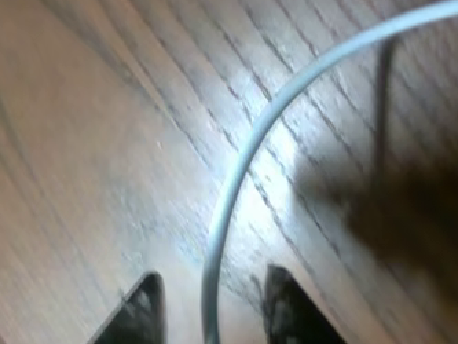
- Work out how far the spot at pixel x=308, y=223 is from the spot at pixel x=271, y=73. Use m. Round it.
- 0.04 meters
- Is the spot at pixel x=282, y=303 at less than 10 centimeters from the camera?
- Yes
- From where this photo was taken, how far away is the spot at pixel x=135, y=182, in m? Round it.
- 0.14 meters
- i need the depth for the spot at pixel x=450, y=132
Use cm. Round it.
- 9 centimeters
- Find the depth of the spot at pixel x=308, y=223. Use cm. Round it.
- 11 centimeters
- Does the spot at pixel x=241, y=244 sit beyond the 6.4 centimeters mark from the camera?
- Yes
